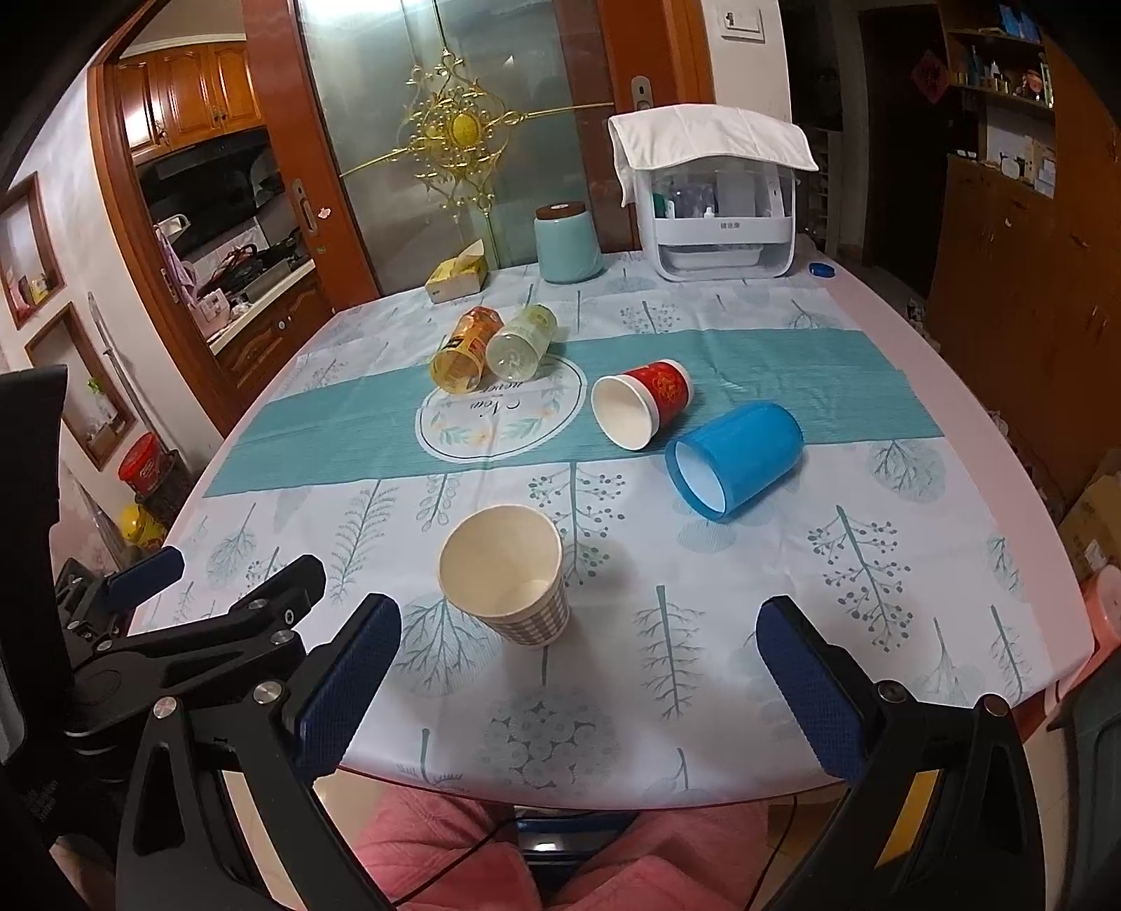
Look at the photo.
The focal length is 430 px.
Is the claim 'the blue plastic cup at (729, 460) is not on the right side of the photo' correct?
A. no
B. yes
A
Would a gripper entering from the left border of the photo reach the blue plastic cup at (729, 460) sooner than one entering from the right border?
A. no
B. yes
A
